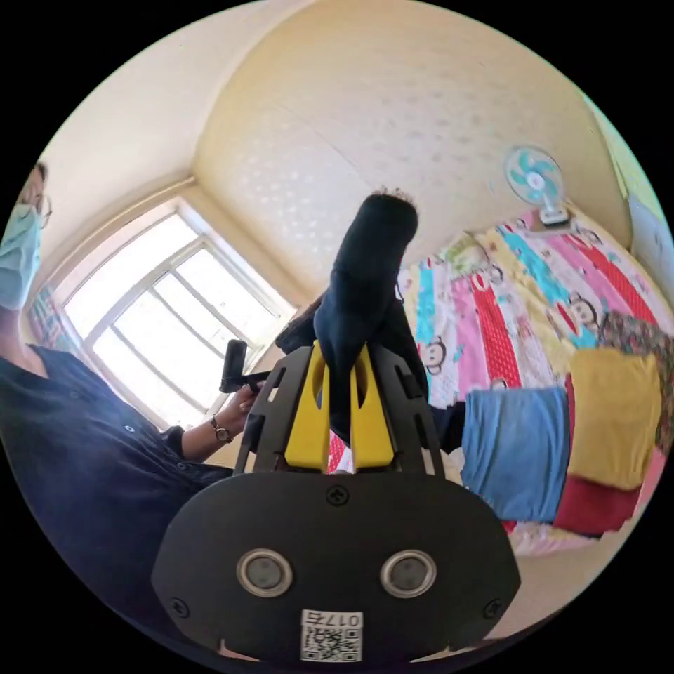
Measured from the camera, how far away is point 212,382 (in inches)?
57.46

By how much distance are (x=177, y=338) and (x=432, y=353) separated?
1828 mm

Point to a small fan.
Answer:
(538, 178)

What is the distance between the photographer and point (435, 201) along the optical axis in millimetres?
904

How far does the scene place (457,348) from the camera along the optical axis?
2.083 ft

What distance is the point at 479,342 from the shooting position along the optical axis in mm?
577

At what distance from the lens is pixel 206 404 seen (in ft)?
4.524

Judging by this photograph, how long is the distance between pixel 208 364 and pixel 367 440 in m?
1.805

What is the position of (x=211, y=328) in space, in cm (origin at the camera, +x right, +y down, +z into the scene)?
(-113.4, -13.5, 156.1)

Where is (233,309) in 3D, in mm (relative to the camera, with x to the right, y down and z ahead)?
(-1018, -331, 1752)

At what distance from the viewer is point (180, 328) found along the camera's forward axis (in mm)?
1369

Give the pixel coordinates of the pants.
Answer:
(368,267)

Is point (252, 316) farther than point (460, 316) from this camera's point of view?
Yes

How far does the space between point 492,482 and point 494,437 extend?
10.1 cm

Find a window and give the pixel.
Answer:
(161, 309)

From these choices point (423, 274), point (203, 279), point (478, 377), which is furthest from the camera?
point (203, 279)

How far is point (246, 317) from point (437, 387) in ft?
5.859

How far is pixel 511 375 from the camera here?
0.429 meters

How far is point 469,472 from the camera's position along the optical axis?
0.323 metres

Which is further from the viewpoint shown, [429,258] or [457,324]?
[429,258]
